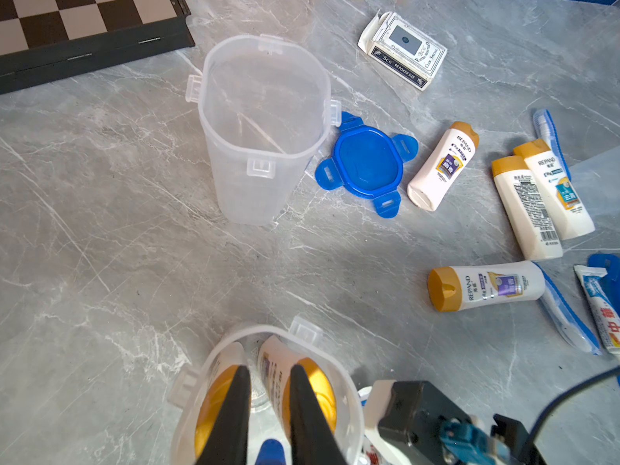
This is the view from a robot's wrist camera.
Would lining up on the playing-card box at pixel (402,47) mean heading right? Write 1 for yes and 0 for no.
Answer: 1
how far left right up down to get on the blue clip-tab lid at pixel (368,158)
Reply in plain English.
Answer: Just 113 mm right and 20 mm up.
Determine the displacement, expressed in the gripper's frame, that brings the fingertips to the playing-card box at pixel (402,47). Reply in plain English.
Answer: In the tool frame, the offset from the fingertips to the playing-card box at pixel (402,47) is 172 mm right, 133 mm up and 344 mm forward.
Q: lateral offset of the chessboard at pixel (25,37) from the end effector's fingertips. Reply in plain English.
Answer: Something like 232 mm left.
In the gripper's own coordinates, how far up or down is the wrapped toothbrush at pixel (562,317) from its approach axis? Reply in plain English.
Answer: The TCP, moving up or down in gripper coordinates to center on the wrapped toothbrush at pixel (562,317), needs to go 121 mm down.
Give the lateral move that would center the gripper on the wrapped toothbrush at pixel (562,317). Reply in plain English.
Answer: 318 mm right to line up with the wrapped toothbrush at pixel (562,317).
